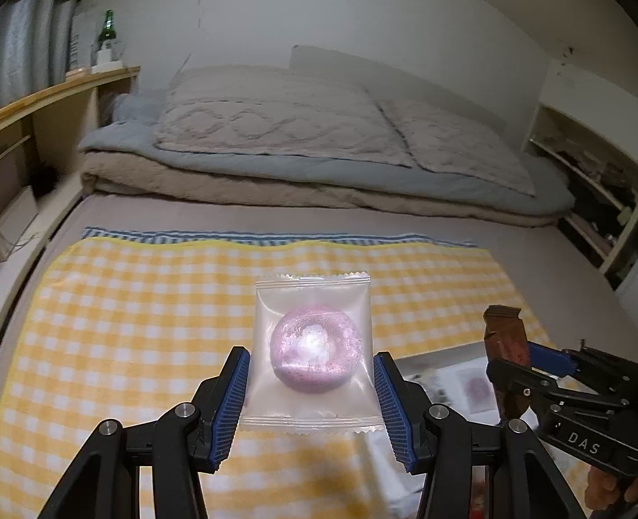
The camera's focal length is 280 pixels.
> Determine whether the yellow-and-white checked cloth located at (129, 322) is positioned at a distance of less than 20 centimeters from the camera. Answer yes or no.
no
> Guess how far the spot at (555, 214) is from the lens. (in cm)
121.2 centimeters
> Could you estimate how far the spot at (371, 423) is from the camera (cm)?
10.6 centimeters
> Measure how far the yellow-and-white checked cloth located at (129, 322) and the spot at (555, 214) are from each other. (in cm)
186.1 centimeters
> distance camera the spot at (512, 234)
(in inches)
38.9 inches
